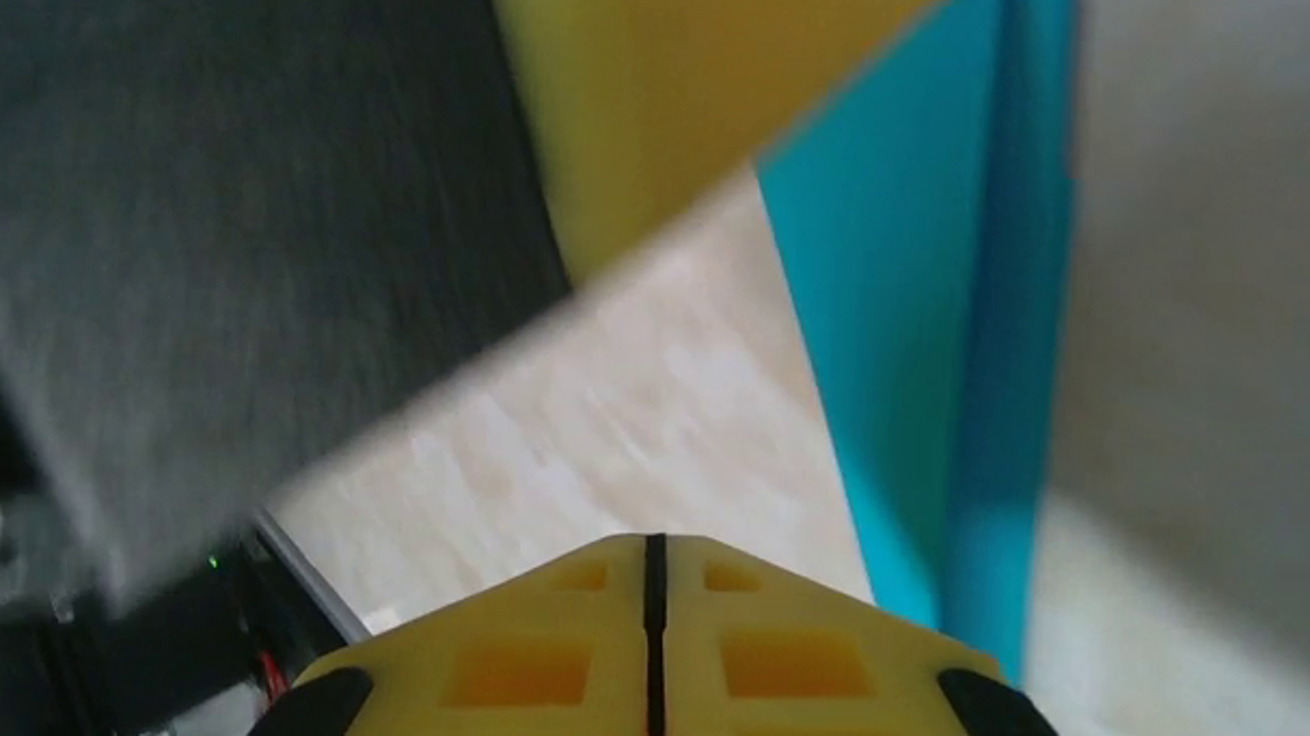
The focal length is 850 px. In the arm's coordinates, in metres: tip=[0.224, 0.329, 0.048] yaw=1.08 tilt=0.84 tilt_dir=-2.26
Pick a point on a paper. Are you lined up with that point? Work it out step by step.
Paper: pixel (935, 268)
Spot straight below the gripper: (859, 455)
Offset right in the image ≈ 0.008 m
Offset up in the image ≈ 0.029 m
Image right, in the arm's axes = (cos(yaw), sin(yaw)) = (cos(1.08), sin(1.08)) = (0.471, 0.882)
Image up, in the arm's axes = (-sin(yaw), cos(yaw)) = (-0.882, 0.471)
Move = offset right * image right + offset up * image up = 0.008 * (0.471, 0.882) + 0.029 * (-0.882, 0.471) = (-0.022, 0.021) m
Target = tip + move = (0.224, 0.329) + (-0.022, 0.021) = (0.202, 0.350) m
Length of the move = sqrt((-0.022)^2 + 0.021^2) = 0.030 m
Lined up (within 0.02 m)? 0.030 >= 0.02, so no
